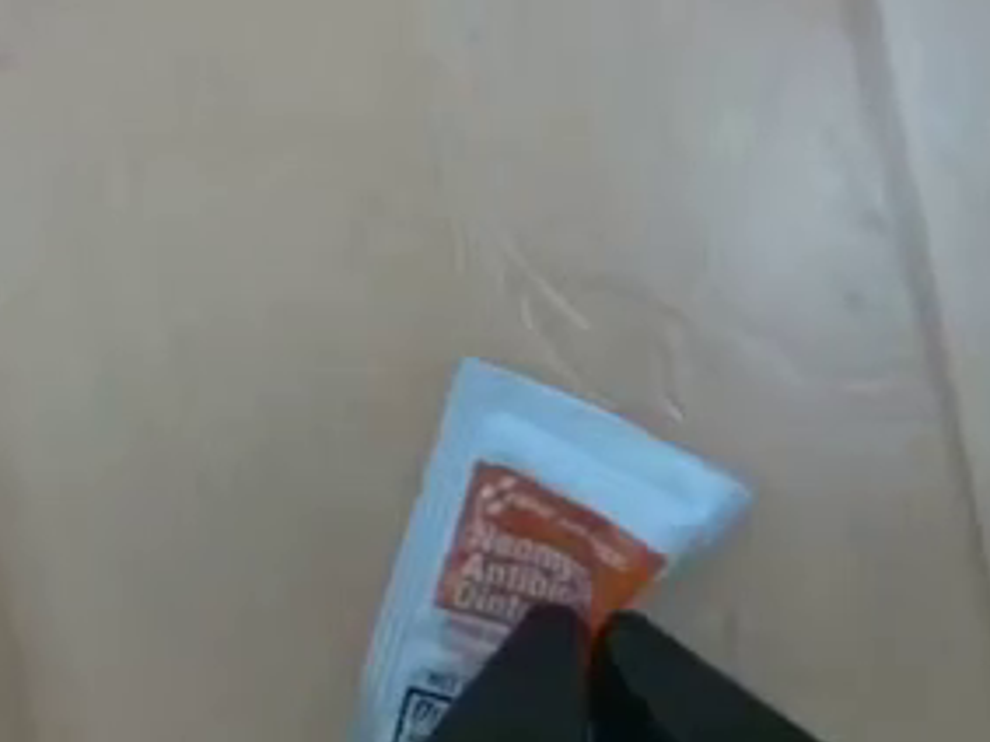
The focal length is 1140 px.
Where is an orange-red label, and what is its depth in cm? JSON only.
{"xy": [536, 554], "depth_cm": 10.2}
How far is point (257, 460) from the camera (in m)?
0.101
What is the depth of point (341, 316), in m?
0.100
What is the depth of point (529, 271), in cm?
10.0
